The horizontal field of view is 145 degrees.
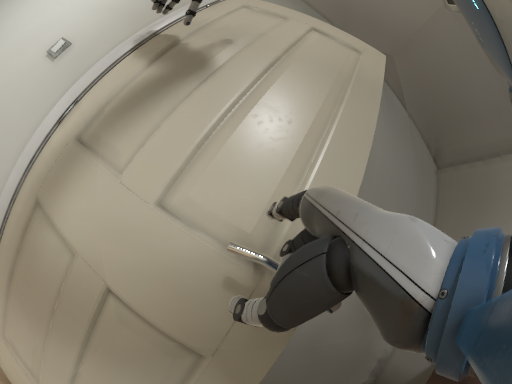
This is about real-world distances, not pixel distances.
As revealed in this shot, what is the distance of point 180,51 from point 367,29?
1.16 metres

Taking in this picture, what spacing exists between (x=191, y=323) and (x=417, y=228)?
35.1 centimetres

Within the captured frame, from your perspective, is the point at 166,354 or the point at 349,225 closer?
the point at 349,225

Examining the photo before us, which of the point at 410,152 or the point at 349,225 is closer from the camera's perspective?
the point at 349,225

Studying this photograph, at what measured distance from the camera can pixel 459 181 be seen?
1088mm

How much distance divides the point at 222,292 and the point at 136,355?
0.757ft

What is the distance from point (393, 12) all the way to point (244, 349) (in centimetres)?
159.3

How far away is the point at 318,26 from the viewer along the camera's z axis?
0.62m

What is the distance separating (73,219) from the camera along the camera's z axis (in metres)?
0.30

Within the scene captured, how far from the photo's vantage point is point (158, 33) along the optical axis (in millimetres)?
510

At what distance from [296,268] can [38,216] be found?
1.981ft

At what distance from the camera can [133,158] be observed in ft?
1.22

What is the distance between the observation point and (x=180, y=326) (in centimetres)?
27.8

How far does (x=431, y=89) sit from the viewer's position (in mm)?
885

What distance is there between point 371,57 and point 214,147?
2.411 ft

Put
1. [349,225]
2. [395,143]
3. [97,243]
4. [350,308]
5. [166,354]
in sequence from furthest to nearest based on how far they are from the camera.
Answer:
[395,143] → [350,308] → [97,243] → [166,354] → [349,225]

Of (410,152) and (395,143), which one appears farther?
(410,152)

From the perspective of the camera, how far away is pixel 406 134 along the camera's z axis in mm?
1091

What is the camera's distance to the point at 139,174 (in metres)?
0.35

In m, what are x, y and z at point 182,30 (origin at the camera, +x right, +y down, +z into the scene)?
(-0.260, -0.571, 0.521)

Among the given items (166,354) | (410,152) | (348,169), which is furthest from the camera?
(410,152)

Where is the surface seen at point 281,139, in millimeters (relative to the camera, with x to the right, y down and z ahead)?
(53, -110, 412)

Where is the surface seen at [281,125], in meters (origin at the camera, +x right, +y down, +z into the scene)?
(0.056, -0.145, 0.424)
